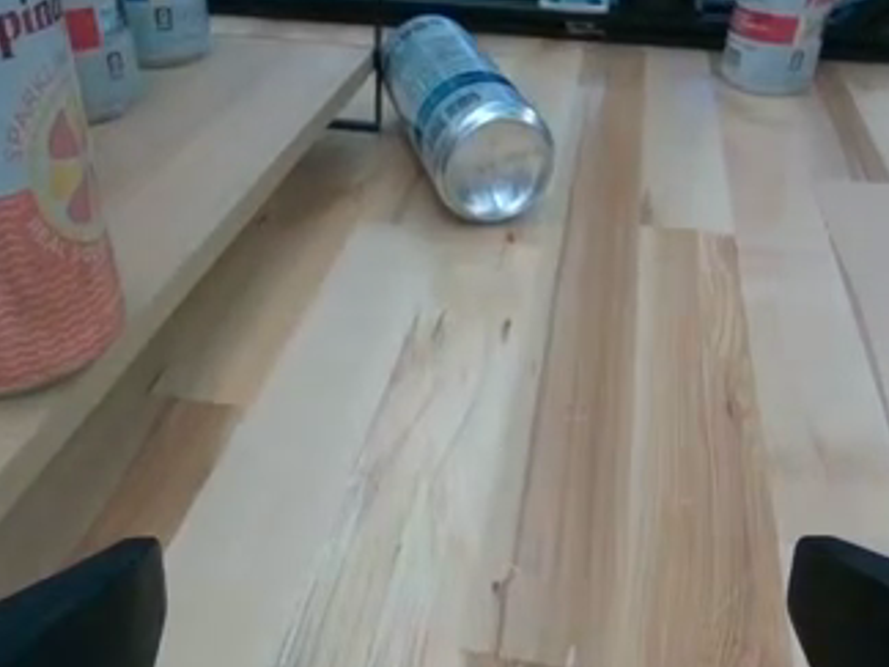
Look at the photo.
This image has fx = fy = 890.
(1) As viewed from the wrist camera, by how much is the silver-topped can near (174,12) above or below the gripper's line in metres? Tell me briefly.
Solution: A correction of 0.100 m up.
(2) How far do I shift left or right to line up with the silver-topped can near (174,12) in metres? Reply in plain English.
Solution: 0.125 m left to line up with the silver-topped can near (174,12).
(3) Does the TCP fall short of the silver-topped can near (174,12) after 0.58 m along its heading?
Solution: nope
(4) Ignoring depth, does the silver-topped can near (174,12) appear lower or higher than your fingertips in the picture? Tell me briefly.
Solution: The silver-topped can near (174,12) is higher in the picture.
